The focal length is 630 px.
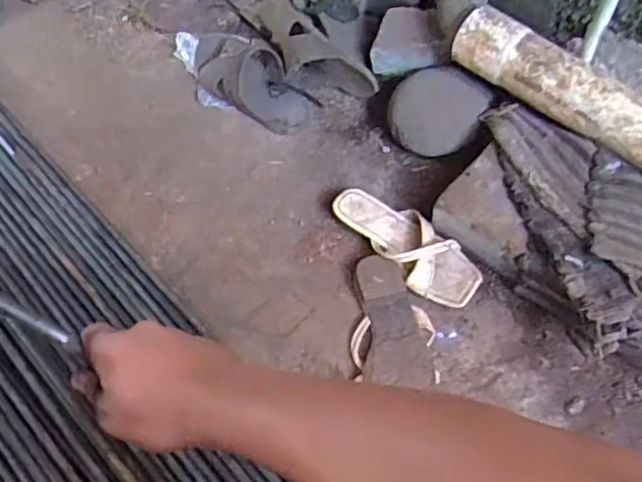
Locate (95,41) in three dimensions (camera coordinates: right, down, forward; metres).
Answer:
(-0.433, -0.384, 1.216)

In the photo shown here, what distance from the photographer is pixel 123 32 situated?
123.1cm

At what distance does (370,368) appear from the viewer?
0.810 meters

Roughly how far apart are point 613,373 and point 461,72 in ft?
1.723

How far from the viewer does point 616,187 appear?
0.861 meters

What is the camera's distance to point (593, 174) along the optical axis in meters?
0.881

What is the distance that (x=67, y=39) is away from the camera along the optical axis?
1217mm

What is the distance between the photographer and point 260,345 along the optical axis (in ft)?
2.788

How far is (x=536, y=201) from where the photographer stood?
871 mm

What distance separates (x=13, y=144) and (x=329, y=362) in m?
0.653

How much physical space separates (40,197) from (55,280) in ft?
0.545

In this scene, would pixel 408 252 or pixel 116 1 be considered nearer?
pixel 408 252

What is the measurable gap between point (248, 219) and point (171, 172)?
0.165 meters

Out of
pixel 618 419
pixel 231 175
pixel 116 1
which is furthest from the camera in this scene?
pixel 116 1

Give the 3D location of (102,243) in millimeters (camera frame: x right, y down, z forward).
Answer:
(-328, 4, 945)

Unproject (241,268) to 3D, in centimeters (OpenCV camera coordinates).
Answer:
(-11.7, 4.1, 92.7)

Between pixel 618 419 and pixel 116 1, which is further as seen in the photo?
pixel 116 1

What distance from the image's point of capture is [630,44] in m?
0.980

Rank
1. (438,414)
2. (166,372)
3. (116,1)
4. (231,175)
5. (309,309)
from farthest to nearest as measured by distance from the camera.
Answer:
(116,1)
(231,175)
(309,309)
(166,372)
(438,414)

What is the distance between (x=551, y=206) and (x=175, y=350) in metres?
0.634

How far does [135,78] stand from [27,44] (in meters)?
0.235

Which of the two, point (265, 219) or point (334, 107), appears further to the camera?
point (334, 107)

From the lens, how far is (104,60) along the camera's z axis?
118.5 cm
